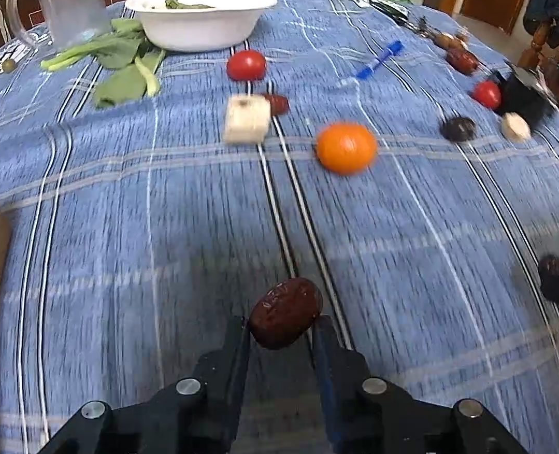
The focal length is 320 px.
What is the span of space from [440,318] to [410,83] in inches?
8.92

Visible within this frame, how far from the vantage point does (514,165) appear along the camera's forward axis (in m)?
0.210

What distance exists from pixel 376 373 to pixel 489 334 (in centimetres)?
7.1

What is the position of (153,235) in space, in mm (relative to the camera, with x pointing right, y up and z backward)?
(-66, -4, -159)

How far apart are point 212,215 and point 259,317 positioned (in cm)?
7.5

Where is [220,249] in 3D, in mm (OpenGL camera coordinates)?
(-29, -11, -157)

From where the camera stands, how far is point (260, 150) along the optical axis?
0.198 m

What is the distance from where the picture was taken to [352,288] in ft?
0.492

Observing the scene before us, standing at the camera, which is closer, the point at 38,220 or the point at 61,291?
the point at 61,291

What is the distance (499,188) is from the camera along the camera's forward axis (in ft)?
0.650

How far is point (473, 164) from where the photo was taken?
210mm

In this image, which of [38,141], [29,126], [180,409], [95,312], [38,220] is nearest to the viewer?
[180,409]

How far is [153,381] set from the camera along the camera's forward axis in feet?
0.390

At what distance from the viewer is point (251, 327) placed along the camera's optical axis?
0.113 m

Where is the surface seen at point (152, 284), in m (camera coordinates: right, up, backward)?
(-0.062, -0.028, -0.144)

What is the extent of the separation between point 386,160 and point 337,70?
113 millimetres

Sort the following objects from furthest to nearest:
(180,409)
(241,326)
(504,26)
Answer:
(504,26)
(241,326)
(180,409)

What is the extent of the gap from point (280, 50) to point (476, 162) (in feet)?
0.687

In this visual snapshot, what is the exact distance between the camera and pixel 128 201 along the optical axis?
0.170 metres

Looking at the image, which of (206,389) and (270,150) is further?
(270,150)

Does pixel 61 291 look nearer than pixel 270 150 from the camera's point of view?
Yes

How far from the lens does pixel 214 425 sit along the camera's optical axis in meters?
0.063

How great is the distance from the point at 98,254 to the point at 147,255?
1.16 inches
